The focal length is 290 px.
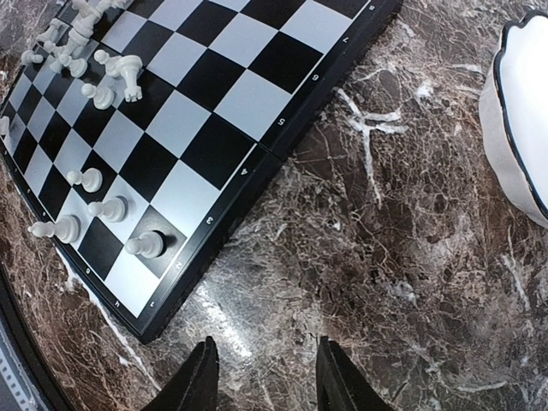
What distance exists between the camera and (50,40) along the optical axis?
0.607ft

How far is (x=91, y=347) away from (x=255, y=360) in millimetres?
137

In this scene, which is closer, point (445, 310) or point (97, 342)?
point (445, 310)

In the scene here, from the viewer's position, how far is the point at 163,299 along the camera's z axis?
15.9 centimetres

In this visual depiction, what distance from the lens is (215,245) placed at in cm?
15.7

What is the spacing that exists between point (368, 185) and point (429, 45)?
0.10 m

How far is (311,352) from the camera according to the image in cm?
15.8

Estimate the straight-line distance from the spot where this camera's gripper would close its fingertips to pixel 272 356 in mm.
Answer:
79

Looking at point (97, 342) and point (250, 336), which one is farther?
point (97, 342)

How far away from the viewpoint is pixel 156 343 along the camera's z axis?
0.579ft

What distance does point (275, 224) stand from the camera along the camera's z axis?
0.17 meters

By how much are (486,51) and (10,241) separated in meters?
0.43

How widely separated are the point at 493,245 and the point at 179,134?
19.9 cm

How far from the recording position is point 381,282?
15.3 centimetres

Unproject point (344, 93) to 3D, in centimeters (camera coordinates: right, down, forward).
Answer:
(4.6, -6.6, 16.1)

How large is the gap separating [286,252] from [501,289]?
0.460ft

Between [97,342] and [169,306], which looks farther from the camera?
[97,342]

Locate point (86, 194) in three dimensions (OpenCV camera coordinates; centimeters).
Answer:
(-12.1, -0.8, 17.2)

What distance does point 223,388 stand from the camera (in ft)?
0.55

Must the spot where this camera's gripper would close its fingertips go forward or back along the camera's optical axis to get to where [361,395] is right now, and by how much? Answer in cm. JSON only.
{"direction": "back", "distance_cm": 3.3}

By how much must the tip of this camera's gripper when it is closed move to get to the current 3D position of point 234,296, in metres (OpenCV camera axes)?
(-0.019, 0.002, 0.074)

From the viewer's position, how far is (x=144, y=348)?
178 mm

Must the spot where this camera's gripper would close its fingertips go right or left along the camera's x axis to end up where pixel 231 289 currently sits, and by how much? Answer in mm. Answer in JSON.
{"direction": "left", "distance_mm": 21}

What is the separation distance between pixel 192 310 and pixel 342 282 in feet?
0.30

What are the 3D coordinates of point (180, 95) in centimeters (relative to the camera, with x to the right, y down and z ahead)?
(-5.1, -6.6, 16.2)
